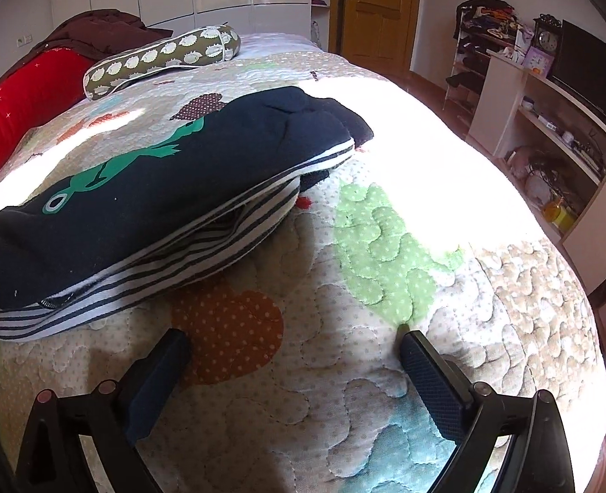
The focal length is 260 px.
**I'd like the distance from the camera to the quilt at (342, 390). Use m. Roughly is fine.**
around 0.09 m

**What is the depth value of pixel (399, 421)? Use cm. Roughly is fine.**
around 8 cm

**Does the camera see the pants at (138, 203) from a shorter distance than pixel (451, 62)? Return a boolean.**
true

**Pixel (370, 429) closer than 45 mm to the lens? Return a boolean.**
false

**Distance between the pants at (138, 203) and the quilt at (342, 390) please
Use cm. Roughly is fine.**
around 15 cm

